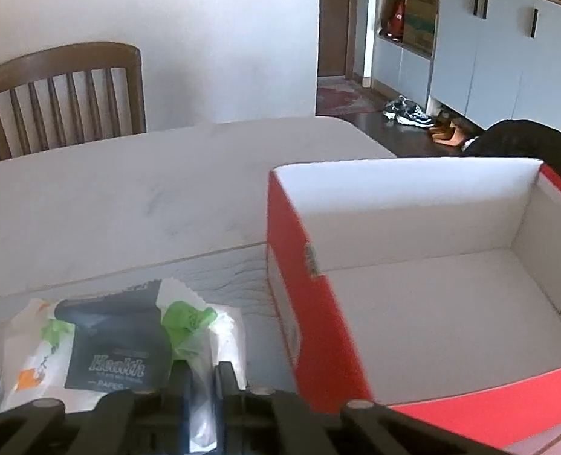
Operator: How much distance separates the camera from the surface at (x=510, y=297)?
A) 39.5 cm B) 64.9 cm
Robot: A
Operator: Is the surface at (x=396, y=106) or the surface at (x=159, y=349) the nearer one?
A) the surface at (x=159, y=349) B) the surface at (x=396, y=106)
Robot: A
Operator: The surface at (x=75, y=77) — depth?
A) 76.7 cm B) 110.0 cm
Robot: B
